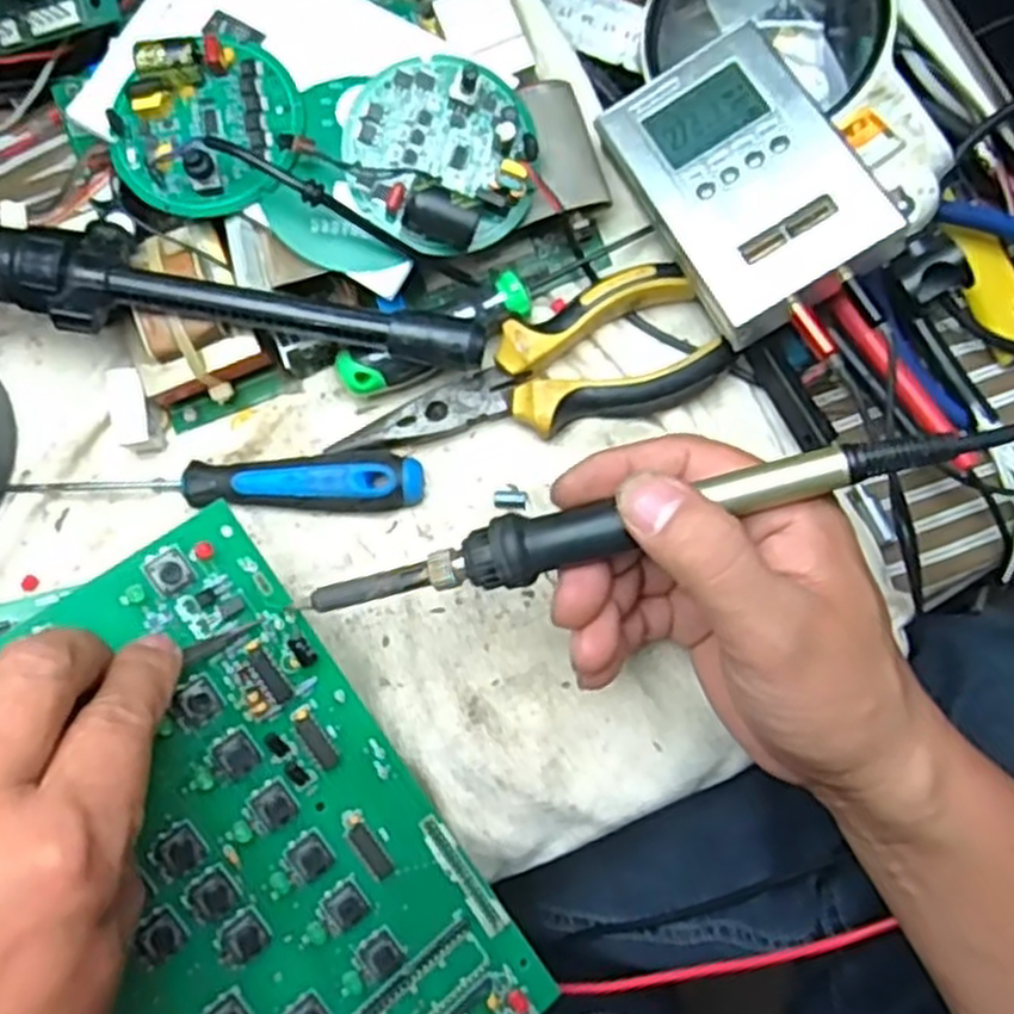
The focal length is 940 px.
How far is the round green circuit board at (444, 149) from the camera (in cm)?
34.5
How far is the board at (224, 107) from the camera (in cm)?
34.4
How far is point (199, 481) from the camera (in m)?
0.360
